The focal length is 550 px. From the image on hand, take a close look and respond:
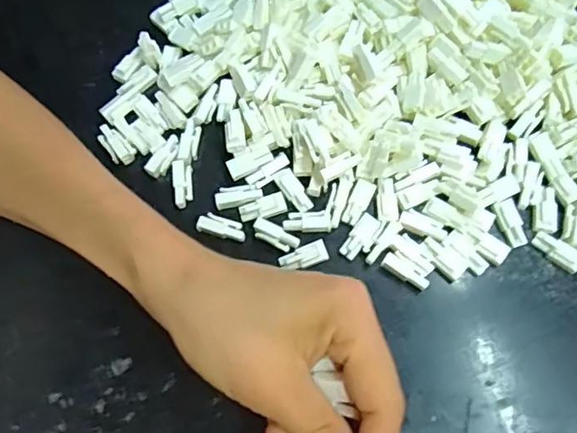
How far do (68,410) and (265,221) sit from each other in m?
0.133

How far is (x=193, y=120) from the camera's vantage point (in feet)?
0.999

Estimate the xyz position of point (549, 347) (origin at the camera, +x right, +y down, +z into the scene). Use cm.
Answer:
(12.8, 6.4, 27.6)

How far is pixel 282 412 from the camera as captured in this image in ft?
0.718

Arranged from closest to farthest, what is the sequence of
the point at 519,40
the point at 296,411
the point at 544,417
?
the point at 296,411 < the point at 544,417 < the point at 519,40

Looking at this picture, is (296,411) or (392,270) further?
(392,270)

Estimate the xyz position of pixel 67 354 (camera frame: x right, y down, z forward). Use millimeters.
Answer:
(-112, 69, 280)

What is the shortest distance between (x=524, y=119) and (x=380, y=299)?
0.127m

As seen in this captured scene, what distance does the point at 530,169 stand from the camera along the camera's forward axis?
291 millimetres

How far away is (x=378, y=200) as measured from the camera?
292 millimetres

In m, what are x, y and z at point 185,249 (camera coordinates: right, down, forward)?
(-0.044, 0.013, 0.233)

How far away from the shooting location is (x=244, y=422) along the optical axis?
269 millimetres

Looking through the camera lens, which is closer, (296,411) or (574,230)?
(296,411)

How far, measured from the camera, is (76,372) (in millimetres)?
277

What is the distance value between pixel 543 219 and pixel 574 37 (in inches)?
4.27

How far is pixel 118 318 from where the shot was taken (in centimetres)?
28.3

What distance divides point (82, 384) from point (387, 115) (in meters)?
0.210

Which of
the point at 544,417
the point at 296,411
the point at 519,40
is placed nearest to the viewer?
the point at 296,411

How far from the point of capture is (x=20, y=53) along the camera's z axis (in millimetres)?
325

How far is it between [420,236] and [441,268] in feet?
0.064

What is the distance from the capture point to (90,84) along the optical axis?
32.0 cm

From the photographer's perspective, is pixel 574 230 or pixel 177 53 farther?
pixel 177 53
